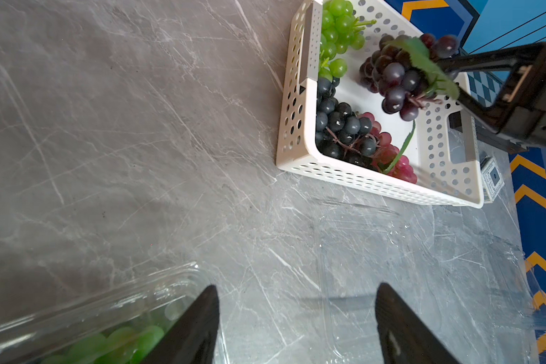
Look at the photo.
Query: Which way, right or left, would I slide the gripper in a photo edit to move it away from the green leaf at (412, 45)?
A. right
B. left
Result: B. left
Query: Is the statement 'the green leaf is to the right of the gripper, as the camera sees it' true or false?
A. false
B. true
Result: B. true
